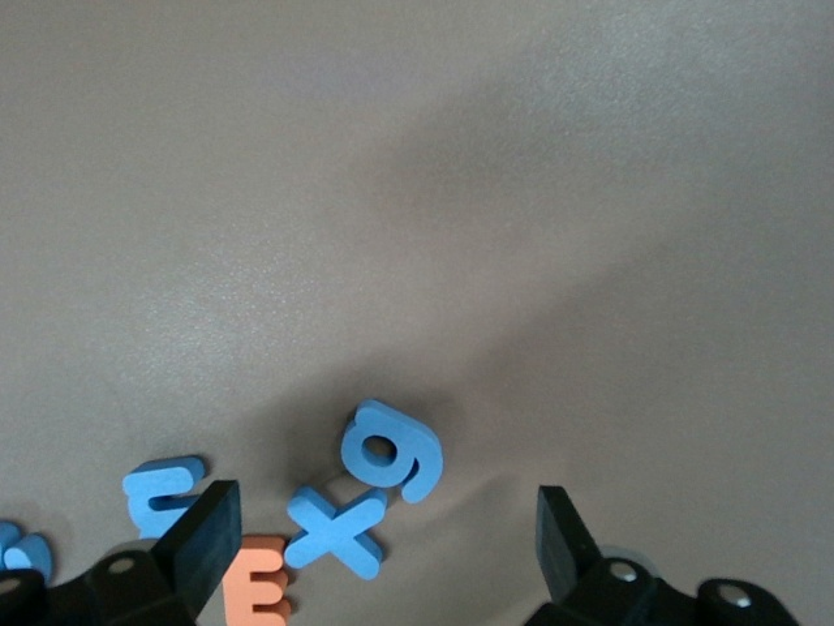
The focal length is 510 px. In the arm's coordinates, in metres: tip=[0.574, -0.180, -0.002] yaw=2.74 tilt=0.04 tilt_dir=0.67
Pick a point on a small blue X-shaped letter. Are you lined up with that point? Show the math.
Small blue X-shaped letter: pixel (334, 531)
Spot straight below the gripper: (389, 509)
Error right in the picture ≈ -0.018 m
Error up in the picture ≈ -0.007 m
Picture right, in the arm's axes = (cos(yaw), sin(yaw)) = (cos(2.74), sin(2.74)) = (-0.920, 0.391)
Picture up, in the arm's axes = (-sin(yaw), cos(yaw)) = (-0.391, -0.920)
Move = error right × picture right + error up × picture up = -0.018 × (-0.920, 0.391) + (-0.007) × (-0.391, -0.920) = (0.019, -0.001) m
Target = tip + move = (0.574, -0.180) + (0.019, -0.001) = (0.593, -0.181) m
Length of the move = √(0.019² + (-0.001)²) = 0.019 m
Lined up (within 0.02 m)? 0.019 < 0.02, so yes
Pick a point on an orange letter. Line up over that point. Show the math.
Orange letter: pixel (256, 579)
Spot straight below the gripper: (389, 509)
Error right in the picture ≈ -0.045 m
Error up in the picture ≈ -0.024 m
Picture right, in the arm's axes = (cos(yaw), sin(yaw)) = (cos(2.74), sin(2.74)) = (-0.920, 0.391)
Picture up, in the arm's axes = (-sin(yaw), cos(yaw)) = (-0.391, -0.920)
Move = error right × picture right + error up × picture up = -0.045 × (-0.920, 0.391) + (-0.024) × (-0.391, -0.920) = (0.051, 0.004) m
Target = tip + move = (0.574, -0.180) + (0.051, 0.004) = (0.625, -0.176) m
Length of the move = √(0.051² + 0.004²) = 0.051 m
Lined up to begin with (within 0.02 m)? 0.051 ≥ 0.02, so no
